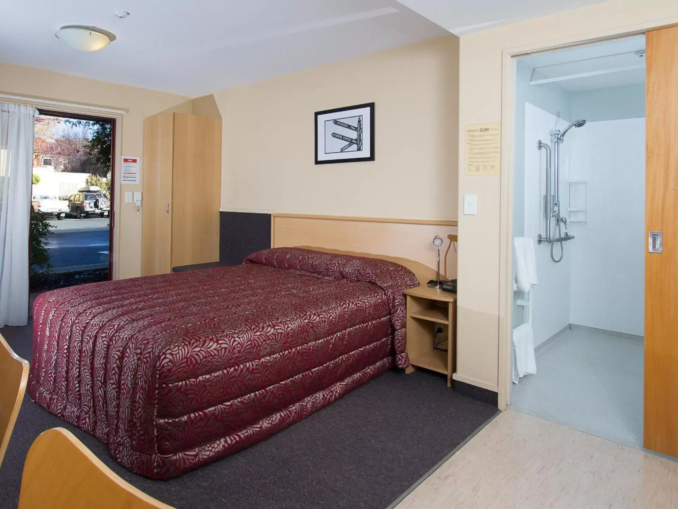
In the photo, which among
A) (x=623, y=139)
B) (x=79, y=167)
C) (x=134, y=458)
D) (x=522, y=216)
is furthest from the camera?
(x=79, y=167)

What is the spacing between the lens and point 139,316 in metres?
2.31

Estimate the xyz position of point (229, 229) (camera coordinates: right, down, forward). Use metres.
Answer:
(-1.17, -0.27, 5.17)

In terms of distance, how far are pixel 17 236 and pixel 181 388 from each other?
3.31 meters

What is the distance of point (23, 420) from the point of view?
8.11 feet

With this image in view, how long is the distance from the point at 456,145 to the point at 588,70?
93 cm

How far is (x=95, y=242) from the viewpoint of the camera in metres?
5.01

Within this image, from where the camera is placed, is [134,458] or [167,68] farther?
[167,68]

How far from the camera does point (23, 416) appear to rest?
2525mm

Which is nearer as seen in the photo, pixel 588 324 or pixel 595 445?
pixel 595 445

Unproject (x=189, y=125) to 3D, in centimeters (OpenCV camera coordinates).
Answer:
(-154, -133, 498)

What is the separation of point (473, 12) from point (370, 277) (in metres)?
1.66

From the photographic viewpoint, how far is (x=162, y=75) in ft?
15.0

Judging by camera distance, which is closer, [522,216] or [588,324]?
[522,216]

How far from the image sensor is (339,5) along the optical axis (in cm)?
296

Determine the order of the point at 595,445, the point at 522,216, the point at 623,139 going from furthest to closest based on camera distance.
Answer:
1. the point at 623,139
2. the point at 522,216
3. the point at 595,445

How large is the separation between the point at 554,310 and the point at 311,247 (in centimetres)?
208

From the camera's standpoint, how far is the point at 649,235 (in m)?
2.29

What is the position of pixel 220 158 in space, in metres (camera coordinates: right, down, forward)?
(-1.30, -1.05, 5.30)

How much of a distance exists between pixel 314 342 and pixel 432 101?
1987 mm

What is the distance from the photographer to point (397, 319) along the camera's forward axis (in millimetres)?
3155

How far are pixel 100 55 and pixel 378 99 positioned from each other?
233 cm

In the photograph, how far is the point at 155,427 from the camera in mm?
1932
